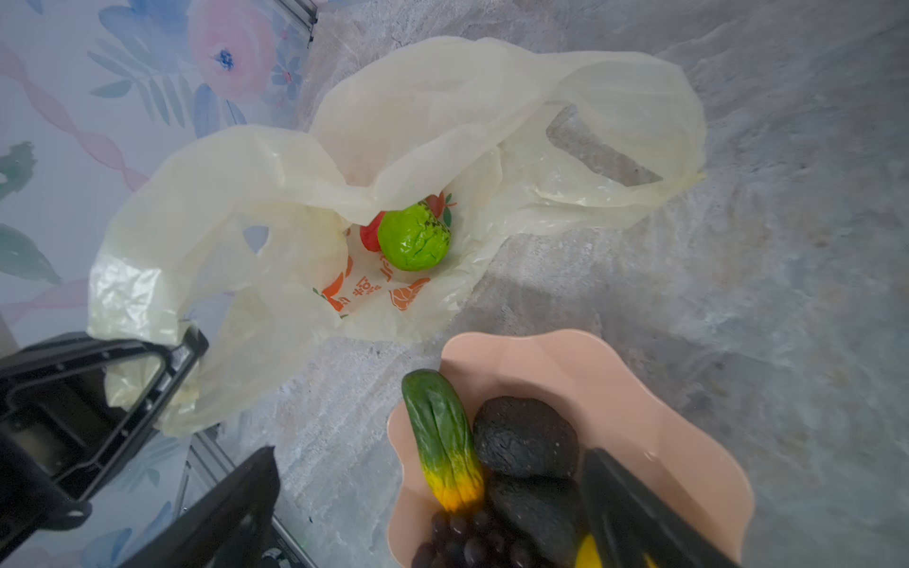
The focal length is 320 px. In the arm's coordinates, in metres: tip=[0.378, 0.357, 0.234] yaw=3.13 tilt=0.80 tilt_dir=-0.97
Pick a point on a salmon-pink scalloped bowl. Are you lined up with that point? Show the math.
Salmon-pink scalloped bowl: at (563, 368)
Where the gripper would land, going straight down: (558, 388)
Error right in the image ~ 0.008 m
Error up in the image ~ 0.016 m
Image right, in the arm's axes = (cos(yaw), sin(yaw)) = (cos(3.13), sin(3.13)) = (-1.000, 0.012)
Image up, in the arm's axes = (-sin(yaw), cos(yaw)) = (-0.012, -1.000)
Move = error right * image right + error up * image up = 0.008 * (-1.000, 0.012) + 0.016 * (-0.012, -1.000) = (-0.008, -0.016) m
New position = tip + move = (0.378, 0.357) + (-0.008, -0.016) = (0.370, 0.341) m
Length of the move = sqrt((-0.008)**2 + (-0.016)**2) = 0.018 m
Lined up (within 0.02 m)? 0.018 < 0.02, so yes
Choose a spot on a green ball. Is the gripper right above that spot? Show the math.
Green ball: at (414, 237)
Where the gripper would land, going straight down: (558, 388)
Error right in the image ~ -0.115 m
Error up in the image ~ 0.125 m
Image right, in the arm's axes = (cos(yaw), sin(yaw)) = (cos(3.13), sin(3.13)) = (-1.000, 0.012)
Image up, in the arm's axes = (-sin(yaw), cos(yaw)) = (-0.012, -1.000)
Move = error right * image right + error up * image up = -0.115 * (-1.000, 0.012) + 0.125 * (-0.012, -1.000) = (0.114, -0.126) m
New position = tip + move = (0.378, 0.357) + (0.114, -0.126) = (0.492, 0.231) m
Length of the move = sqrt(0.114**2 + (-0.126)**2) = 0.170 m
Lined up (within 0.02 m)? 0.170 >= 0.02, so no
